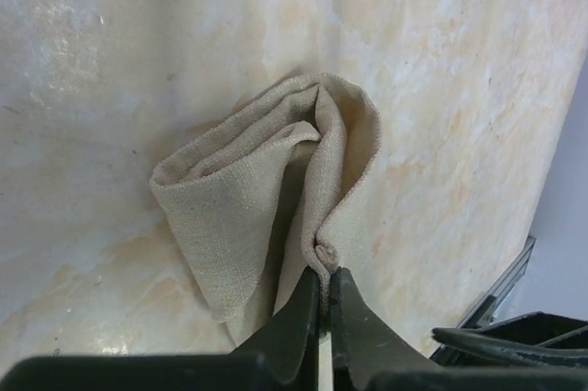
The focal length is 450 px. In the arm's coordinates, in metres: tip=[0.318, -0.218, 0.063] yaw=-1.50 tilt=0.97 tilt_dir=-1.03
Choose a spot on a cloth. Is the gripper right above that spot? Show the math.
Cloth: at (261, 189)
Spot straight below the gripper: (266, 251)
Gap right in the image ~ -0.005 m
Gap up in the image ~ 0.027 m
Image right, in the arm's axes = (cos(yaw), sin(yaw)) = (cos(-1.50), sin(-1.50)) = (0.071, -0.997)
Image up, in the arm's axes = (-sin(yaw), cos(yaw)) = (0.997, 0.071)
Move = gap right * image right + gap up * image up = -0.005 * (0.071, -0.997) + 0.027 * (0.997, 0.071) = (0.027, 0.007) m
Goal = tip + move = (0.318, -0.218) + (0.027, 0.007) = (0.345, -0.211) m
Length of the move = sqrt(0.027**2 + 0.007**2) = 0.028 m
Lined up (within 0.02 m)? 0.028 >= 0.02, so no
